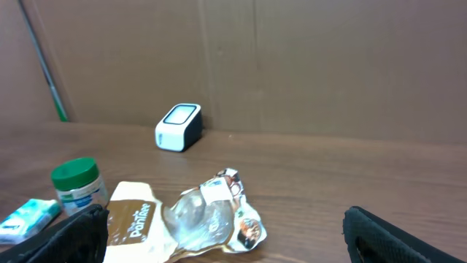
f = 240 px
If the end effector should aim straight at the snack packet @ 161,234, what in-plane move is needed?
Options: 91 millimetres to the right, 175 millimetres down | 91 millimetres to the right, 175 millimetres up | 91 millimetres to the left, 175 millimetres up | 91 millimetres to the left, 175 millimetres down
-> 91 millimetres to the left, 175 millimetres down
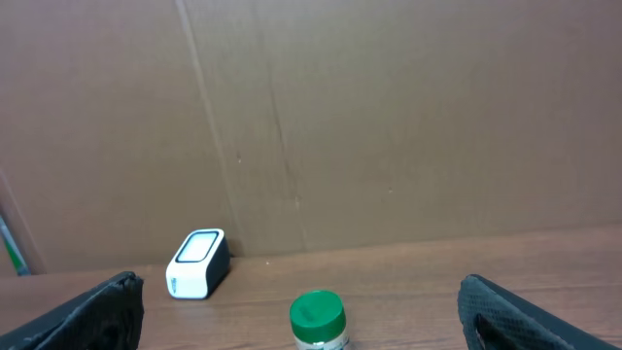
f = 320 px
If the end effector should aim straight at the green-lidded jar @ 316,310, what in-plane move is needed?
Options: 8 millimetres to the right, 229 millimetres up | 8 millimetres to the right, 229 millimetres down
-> 8 millimetres to the right, 229 millimetres down
